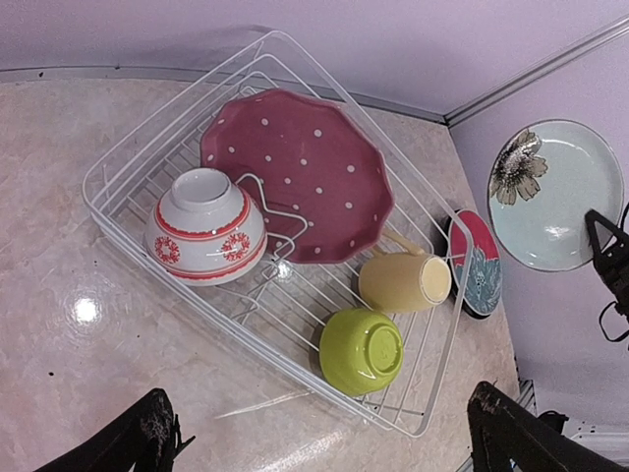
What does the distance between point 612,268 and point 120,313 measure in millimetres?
561

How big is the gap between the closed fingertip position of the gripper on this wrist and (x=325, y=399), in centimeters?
33.7

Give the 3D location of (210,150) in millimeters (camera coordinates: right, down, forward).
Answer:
(-103, -85, 326)

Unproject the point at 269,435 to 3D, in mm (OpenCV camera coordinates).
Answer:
(-51, 222, 344)

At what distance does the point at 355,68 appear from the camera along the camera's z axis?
54.4 centimetres

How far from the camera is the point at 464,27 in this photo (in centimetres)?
46.9

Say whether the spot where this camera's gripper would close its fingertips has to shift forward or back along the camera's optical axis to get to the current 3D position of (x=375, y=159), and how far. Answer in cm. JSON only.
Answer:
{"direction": "forward", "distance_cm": 19.0}

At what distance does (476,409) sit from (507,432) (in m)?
0.02

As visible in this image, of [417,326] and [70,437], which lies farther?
[417,326]

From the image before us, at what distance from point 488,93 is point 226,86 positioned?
2.134 ft

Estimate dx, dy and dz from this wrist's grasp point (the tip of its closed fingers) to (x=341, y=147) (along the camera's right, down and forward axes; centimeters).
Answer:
(2.1, -12.8, 19.7)

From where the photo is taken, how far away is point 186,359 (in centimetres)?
32.0

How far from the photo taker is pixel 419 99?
724 mm

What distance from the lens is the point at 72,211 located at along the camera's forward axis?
0.29m

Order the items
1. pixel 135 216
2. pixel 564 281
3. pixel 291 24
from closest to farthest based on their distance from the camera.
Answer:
pixel 135 216 < pixel 291 24 < pixel 564 281

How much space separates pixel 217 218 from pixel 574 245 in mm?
430

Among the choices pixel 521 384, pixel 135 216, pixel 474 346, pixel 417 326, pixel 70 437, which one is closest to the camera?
pixel 70 437

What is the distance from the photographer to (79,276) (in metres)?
0.28

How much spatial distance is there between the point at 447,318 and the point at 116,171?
1.848 ft

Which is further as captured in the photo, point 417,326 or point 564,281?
point 564,281

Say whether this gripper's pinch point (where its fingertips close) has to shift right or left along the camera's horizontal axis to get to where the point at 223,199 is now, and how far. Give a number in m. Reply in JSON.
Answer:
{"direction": "left", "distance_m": 0.072}

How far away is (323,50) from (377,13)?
0.10 metres

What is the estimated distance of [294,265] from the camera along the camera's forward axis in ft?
1.41

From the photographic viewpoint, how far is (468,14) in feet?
1.42

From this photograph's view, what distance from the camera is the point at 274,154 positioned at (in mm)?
317

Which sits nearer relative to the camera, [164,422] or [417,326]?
[164,422]

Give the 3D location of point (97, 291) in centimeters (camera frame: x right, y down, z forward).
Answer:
(-21.0, 5.3, 28.7)
